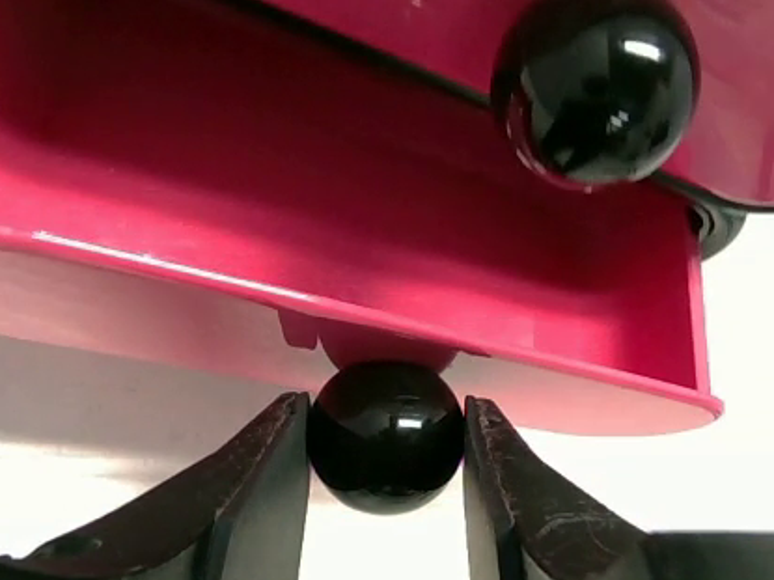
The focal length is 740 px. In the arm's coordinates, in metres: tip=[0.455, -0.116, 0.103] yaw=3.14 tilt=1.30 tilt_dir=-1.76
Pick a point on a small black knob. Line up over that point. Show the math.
Small black knob: pixel (595, 81)
Going straight down, the gripper lands at: (386, 413)
Offset right in the image ≈ -0.009 m (measured in the arm's xy plane; from this camera angle, the point appears right of the landing spot)
Offset up in the image ≈ 0.032 m
Image right, in the arm's axes = (cos(yaw), sin(yaw)) = (cos(3.14), sin(3.14)) = (-1.000, 0.002)
Image up, in the arm's axes = (-sin(yaw), cos(yaw)) = (-0.002, -1.000)
Move = offset right × image right + offset up × image up = -0.009 × (-1.000, 0.002) + 0.032 × (-0.002, -1.000) = (0.009, -0.032) m
Target = tip + move = (0.455, -0.116) + (0.009, -0.032) = (0.464, -0.148) m
Distance to move = √(0.009² + (-0.032)²) = 0.033 m
Lined up before the move (within 0.02 m)? 0.033 ≥ 0.02, so no
